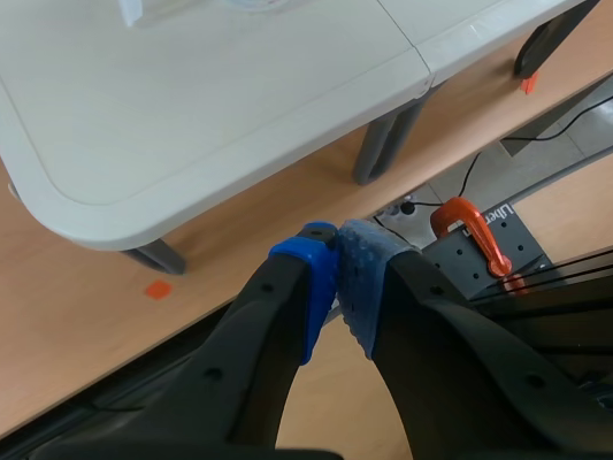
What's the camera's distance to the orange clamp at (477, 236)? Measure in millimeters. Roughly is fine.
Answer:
473 mm
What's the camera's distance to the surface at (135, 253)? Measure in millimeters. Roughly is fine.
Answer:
378 mm
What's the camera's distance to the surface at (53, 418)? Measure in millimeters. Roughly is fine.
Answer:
516 mm
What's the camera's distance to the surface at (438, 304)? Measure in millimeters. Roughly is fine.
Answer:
86 mm
